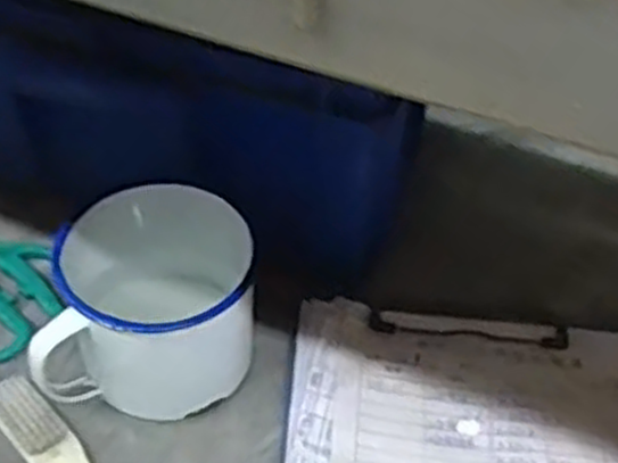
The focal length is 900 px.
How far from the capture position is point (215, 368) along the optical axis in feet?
1.674

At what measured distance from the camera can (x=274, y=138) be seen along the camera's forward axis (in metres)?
0.490

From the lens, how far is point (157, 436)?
19.76 inches

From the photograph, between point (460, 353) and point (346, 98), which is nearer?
point (346, 98)

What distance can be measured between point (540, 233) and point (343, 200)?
6.75 inches

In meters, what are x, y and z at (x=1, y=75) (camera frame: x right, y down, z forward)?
(-0.193, -0.098, 0.559)

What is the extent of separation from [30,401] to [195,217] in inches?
5.43

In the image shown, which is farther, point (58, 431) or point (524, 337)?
point (524, 337)

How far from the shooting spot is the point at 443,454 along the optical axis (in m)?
0.491

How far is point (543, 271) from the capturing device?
23.49 inches

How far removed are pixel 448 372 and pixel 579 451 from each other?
0.272ft

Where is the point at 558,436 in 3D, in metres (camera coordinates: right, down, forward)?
(0.136, 0.112, 0.497)

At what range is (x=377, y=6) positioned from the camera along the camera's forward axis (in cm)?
13.8

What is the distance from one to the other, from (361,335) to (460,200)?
0.138 m

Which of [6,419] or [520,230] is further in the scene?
[520,230]

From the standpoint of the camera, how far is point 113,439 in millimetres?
497

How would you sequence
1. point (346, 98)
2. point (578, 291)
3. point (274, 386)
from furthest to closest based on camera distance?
point (578, 291)
point (274, 386)
point (346, 98)

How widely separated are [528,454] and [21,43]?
374mm

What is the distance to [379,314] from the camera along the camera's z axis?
1.808ft

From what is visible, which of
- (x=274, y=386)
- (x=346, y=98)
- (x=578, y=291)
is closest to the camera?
(x=346, y=98)

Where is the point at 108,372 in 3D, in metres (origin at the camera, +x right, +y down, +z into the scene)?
(-0.113, 0.080, 0.503)

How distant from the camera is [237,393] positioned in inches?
20.60
